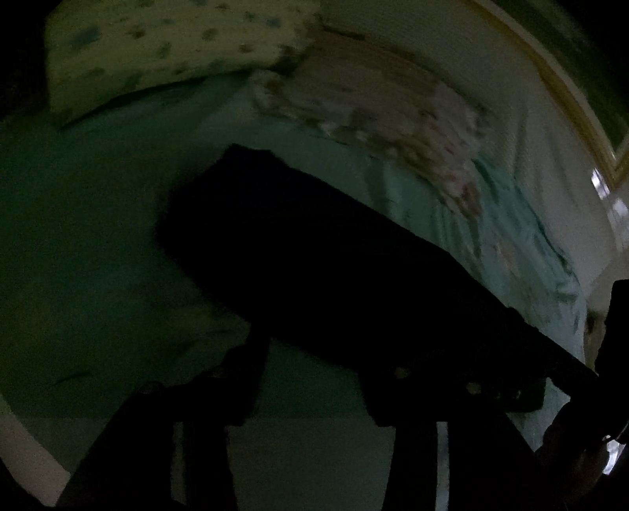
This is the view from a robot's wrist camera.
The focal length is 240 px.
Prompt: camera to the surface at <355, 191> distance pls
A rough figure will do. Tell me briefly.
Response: Relative to the camera, the surface at <355, 191> sits at a depth of 29 centimeters.

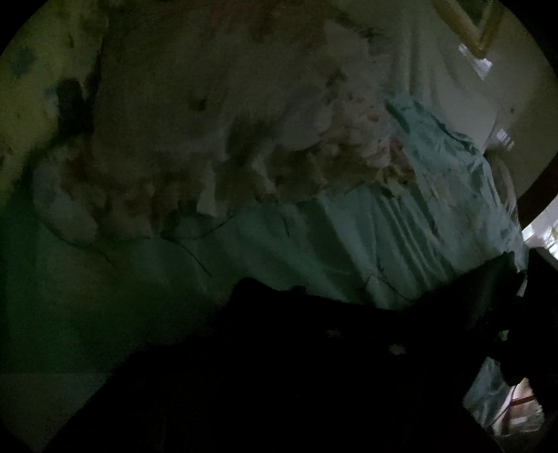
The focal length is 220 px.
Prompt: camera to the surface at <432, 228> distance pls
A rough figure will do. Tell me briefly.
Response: Relative to the camera, the surface at <432, 228> sits at a depth of 27 centimeters.

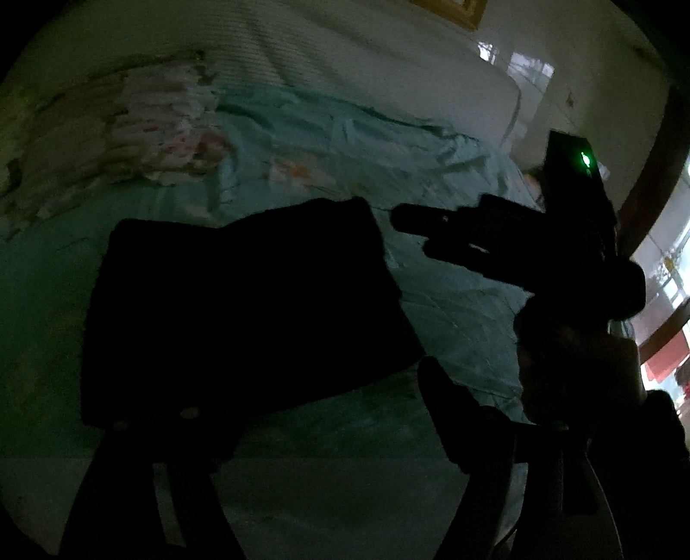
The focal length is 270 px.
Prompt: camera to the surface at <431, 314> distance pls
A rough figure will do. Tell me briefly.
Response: Relative to the camera, the surface at <431, 314> sits at a depth of 24 centimeters.

